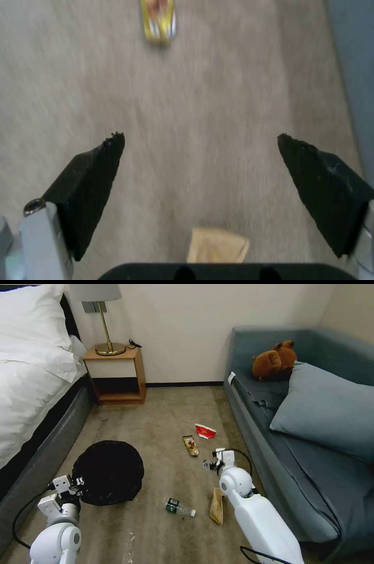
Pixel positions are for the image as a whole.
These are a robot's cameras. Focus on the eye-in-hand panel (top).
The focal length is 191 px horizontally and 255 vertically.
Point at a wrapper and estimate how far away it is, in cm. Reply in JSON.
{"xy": [158, 19], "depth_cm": 38.7}
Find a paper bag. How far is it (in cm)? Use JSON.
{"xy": [217, 245], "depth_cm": 23.6}
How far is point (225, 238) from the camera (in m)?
0.24
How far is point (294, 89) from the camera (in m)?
0.38
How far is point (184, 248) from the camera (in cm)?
28.7
